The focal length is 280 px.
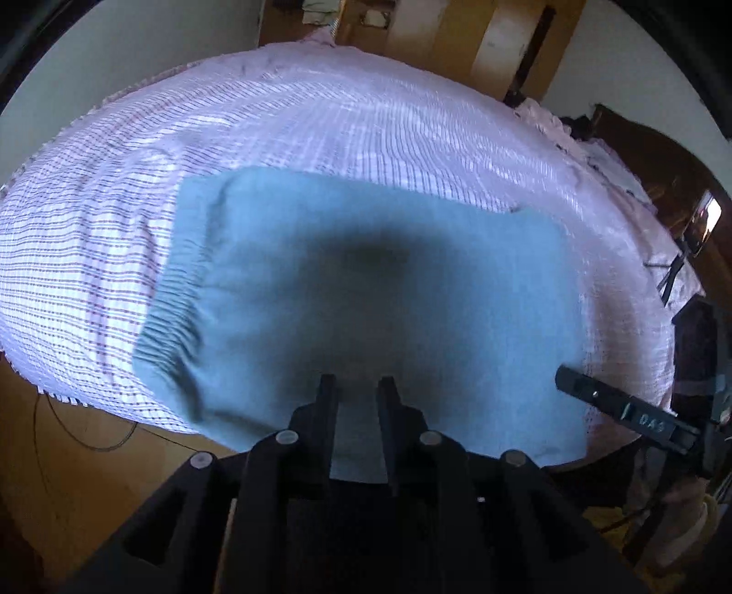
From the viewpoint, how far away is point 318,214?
6.65 inches

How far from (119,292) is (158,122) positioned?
0.229 m

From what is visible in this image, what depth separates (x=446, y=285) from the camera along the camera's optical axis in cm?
17.0

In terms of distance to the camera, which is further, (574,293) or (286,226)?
(574,293)

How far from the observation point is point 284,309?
0.145 metres

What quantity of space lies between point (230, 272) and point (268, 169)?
8.5cm

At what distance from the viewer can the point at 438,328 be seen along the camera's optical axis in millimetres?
159

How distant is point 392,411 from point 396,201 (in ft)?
0.477

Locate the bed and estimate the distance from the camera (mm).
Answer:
(320,128), 242 mm

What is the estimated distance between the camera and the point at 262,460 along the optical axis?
0.065 m

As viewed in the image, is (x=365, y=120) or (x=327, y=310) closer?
(x=327, y=310)

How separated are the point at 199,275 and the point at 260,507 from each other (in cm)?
13.4

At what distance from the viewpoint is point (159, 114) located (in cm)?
21.4

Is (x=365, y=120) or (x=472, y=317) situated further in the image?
(x=365, y=120)

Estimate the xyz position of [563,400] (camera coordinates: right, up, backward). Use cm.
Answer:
(15.6, -6.7, -15.8)

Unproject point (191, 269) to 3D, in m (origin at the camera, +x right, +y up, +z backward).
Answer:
(-0.096, 0.025, -0.145)

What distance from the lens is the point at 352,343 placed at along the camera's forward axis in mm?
146

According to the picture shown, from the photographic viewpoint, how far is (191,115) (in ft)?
0.729
